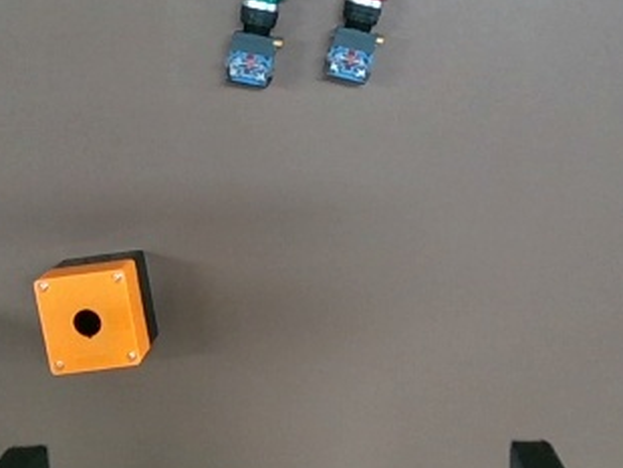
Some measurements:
Range to the red-capped push button at (359, 29)?
Answer:
60.0 cm
In this image, is the green-capped push button at (253, 35) over 31 cm away from the camera? Return a boolean.
Answer:
True
how about the point at (452, 392), is it farther than 90 cm from the camera
Return a boolean.
Answer:
False
Distance of the point at (549, 414) from the lens?
Answer:
68.6 cm
